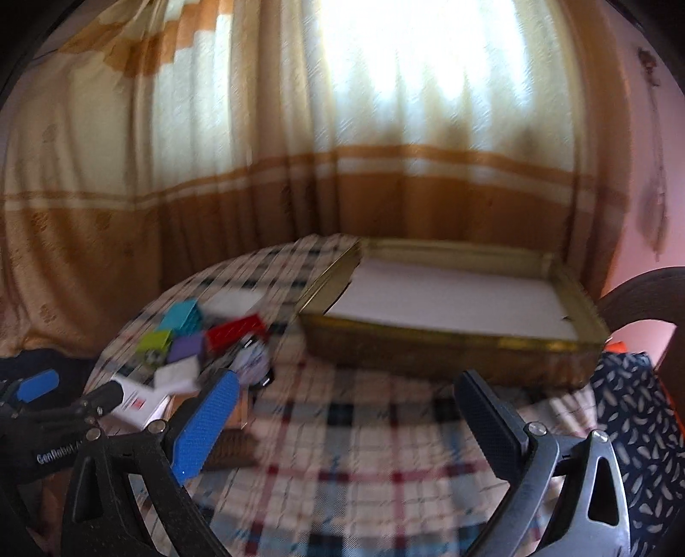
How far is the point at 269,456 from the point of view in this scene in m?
0.15

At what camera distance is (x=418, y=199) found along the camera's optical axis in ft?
1.64

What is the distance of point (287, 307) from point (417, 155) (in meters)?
0.38

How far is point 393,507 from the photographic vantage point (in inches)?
4.54

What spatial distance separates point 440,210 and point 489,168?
5.72 inches

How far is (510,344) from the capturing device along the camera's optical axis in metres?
0.16

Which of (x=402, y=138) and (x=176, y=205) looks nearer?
(x=402, y=138)

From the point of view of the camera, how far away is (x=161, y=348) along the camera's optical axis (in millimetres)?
220

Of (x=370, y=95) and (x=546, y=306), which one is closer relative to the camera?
(x=546, y=306)

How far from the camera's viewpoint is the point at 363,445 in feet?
0.53

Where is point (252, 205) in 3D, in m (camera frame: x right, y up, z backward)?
(-0.285, 0.275, -0.735)

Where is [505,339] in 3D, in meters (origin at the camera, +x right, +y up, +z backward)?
(0.115, -0.032, -0.163)

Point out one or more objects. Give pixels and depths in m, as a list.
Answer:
- gold tray (450, 347): 0.183 m
- counter (364, 428): 0.174 m

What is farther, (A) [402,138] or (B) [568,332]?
(A) [402,138]

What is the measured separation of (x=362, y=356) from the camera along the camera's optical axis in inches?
8.59

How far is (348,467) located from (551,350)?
0.554 ft

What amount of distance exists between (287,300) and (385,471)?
0.25 meters

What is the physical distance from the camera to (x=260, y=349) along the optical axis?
0.21 metres
